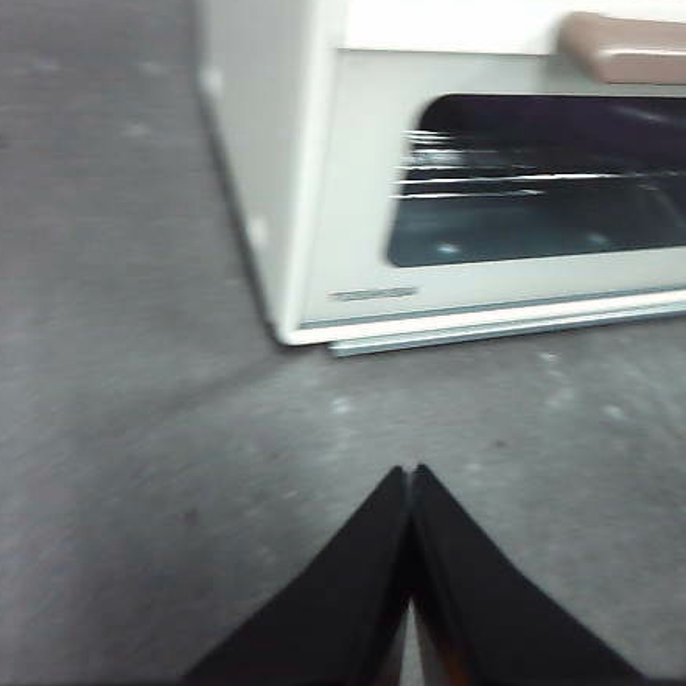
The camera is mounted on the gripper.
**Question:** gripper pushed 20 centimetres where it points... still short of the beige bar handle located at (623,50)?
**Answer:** no

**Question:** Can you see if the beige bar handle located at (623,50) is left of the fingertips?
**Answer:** no

